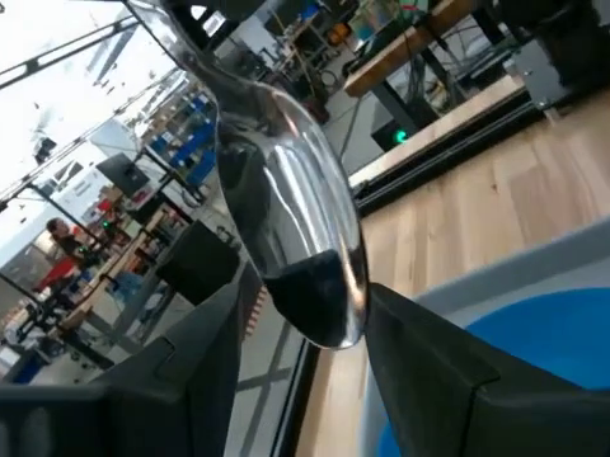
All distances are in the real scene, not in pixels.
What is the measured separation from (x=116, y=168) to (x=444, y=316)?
12.841 ft

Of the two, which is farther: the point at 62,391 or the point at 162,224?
the point at 162,224

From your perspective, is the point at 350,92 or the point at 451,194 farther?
the point at 350,92

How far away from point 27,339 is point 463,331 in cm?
409.7

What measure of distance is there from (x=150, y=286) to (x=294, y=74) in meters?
3.29

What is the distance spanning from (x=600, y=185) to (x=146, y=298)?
3483 mm

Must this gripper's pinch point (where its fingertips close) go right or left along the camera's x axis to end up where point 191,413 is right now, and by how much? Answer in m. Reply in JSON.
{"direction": "left", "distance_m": 0.017}

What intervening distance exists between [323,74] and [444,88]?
2948mm

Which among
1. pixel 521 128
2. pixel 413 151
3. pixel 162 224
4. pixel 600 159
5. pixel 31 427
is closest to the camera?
pixel 31 427

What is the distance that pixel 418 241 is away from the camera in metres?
0.52

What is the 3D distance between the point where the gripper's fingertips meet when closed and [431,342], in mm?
41

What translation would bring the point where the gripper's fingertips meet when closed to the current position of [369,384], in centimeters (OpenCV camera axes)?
(5.7, 12.2, 27.0)

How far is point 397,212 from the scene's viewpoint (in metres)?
0.61

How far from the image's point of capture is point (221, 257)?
11.776 ft

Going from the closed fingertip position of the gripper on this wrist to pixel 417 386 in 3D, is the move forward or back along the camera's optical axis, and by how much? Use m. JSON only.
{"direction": "back", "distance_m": 0.033}

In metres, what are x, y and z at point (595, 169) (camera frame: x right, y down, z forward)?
(0.271, -0.055, 0.408)

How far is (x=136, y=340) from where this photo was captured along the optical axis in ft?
10.96

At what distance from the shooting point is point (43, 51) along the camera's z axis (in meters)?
3.24

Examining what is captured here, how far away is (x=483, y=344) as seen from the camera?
7.4 centimetres

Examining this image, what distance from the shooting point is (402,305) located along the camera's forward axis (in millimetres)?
92

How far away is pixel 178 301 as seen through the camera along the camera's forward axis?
11.916 ft

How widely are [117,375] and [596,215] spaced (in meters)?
0.42

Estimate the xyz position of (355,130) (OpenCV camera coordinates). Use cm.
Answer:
(47.4, -95.3, 404.9)

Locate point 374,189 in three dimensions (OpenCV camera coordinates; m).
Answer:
(0.111, -0.063, 0.683)

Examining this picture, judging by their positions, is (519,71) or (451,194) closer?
(451,194)

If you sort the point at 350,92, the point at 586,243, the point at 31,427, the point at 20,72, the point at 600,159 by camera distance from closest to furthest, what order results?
the point at 31,427 < the point at 586,243 < the point at 600,159 < the point at 350,92 < the point at 20,72

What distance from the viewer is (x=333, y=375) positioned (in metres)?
0.45
